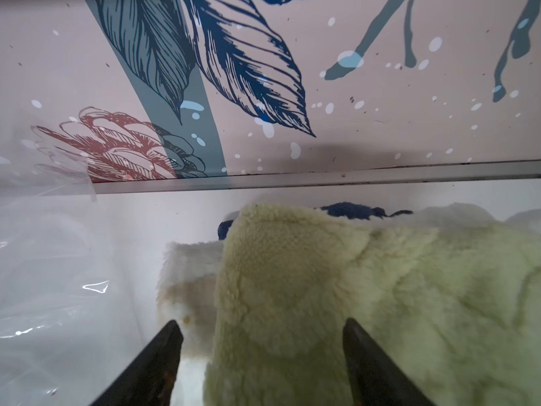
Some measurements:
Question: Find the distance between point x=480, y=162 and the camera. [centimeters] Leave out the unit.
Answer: 39.4

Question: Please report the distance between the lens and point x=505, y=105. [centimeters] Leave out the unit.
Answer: 31.9

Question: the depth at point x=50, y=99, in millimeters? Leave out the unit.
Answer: 264

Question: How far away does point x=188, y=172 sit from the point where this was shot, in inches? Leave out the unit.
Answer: 14.8

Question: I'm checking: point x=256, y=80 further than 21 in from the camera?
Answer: No.

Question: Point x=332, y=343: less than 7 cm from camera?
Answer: No.

